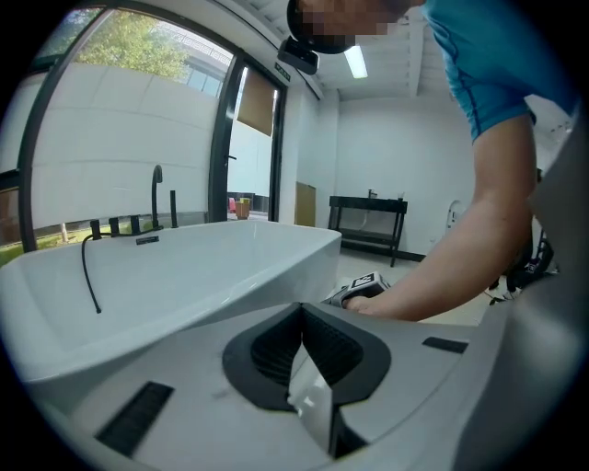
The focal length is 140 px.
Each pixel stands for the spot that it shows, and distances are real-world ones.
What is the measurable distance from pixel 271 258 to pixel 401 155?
2.365m

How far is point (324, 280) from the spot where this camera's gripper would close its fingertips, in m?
0.478

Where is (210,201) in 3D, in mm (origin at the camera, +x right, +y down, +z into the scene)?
(-851, -298, 1209)

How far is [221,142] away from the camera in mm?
1138

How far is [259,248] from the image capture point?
99.6 cm

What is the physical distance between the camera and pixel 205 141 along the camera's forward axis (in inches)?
41.12

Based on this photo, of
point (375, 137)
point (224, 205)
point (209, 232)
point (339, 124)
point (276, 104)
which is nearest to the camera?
point (209, 232)

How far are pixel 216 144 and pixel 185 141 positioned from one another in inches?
11.84

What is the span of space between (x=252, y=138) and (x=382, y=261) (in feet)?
7.877

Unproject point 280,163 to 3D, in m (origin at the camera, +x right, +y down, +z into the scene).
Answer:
(-0.252, -1.008, 1.887)

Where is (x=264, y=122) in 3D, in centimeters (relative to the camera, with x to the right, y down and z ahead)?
(-44.2, -147.2, 155.0)

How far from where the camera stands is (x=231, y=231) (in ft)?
2.865

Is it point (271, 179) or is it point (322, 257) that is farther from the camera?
point (271, 179)

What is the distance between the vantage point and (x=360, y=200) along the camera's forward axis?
1.700 meters

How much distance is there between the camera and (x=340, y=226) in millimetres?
2408

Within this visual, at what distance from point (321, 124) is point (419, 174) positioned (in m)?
1.801

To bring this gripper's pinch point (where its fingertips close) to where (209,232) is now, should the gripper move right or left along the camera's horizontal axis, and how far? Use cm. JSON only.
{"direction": "left", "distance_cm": 53.3}

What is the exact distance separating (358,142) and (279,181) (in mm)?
1504

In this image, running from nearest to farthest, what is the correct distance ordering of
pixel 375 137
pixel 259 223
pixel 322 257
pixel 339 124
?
1. pixel 322 257
2. pixel 259 223
3. pixel 375 137
4. pixel 339 124

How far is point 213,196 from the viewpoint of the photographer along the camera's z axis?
1206 millimetres

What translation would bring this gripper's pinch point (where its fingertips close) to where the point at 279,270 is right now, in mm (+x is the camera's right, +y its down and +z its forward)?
(-48, 31, 184)

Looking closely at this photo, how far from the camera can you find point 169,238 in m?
0.553

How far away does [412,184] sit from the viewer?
66.17 inches

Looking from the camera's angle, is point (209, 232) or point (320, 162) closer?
point (209, 232)

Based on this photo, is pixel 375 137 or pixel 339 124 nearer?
pixel 375 137

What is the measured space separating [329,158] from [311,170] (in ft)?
1.267

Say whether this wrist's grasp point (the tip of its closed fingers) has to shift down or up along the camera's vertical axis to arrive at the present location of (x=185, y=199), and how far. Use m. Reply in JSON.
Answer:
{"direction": "up", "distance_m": 0.351}
